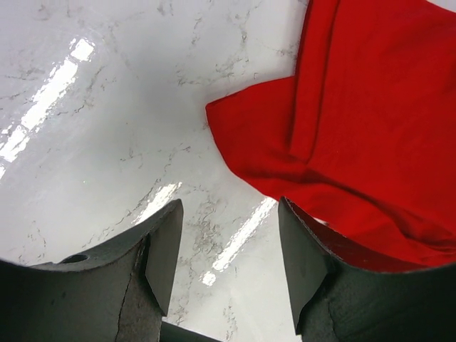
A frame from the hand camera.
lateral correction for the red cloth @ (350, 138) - right
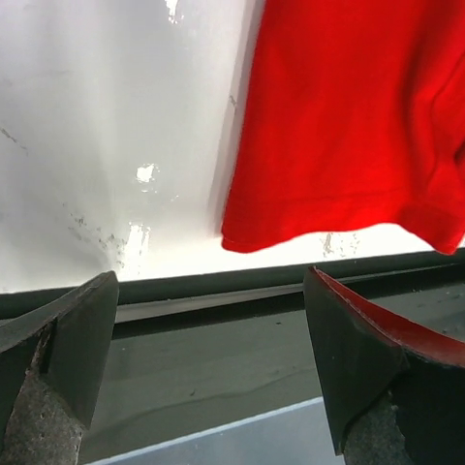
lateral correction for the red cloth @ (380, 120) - right
